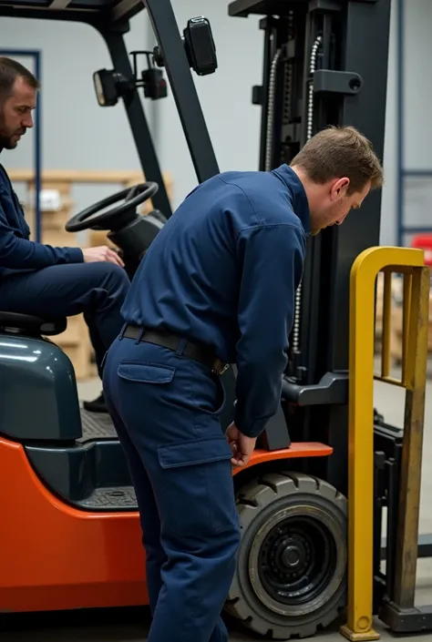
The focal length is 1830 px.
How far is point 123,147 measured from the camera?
2102 cm

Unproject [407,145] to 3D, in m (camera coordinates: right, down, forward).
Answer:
(2.44, -2.24, 23.31)

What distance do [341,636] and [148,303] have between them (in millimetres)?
2279

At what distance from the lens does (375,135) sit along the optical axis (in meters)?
6.80

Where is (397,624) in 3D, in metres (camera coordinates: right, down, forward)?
(0.67, 1.12, 6.76)

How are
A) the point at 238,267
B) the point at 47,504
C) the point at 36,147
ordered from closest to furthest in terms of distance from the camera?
the point at 238,267 → the point at 47,504 → the point at 36,147

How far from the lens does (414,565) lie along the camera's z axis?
6.77 metres

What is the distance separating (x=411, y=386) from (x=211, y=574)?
6.30ft

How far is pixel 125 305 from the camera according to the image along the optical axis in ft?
17.3

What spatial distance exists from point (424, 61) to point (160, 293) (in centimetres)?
1872

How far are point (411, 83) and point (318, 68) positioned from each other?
16681mm

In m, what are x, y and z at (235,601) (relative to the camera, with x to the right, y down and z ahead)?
(0.07, 1.02, 6.65)

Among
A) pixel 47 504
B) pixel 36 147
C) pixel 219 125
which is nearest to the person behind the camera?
pixel 47 504

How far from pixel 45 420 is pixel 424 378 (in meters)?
1.43

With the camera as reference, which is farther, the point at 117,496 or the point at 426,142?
the point at 426,142

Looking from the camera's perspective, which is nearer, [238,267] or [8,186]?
[238,267]

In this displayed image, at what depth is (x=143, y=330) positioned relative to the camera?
16.6ft

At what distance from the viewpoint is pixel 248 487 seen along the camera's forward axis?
680cm

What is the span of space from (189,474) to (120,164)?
16.3 m

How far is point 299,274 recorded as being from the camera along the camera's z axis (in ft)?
16.2

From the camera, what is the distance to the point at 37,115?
57.6 ft

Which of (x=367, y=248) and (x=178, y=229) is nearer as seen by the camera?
(x=178, y=229)

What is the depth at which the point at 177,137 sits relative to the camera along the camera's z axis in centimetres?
2140
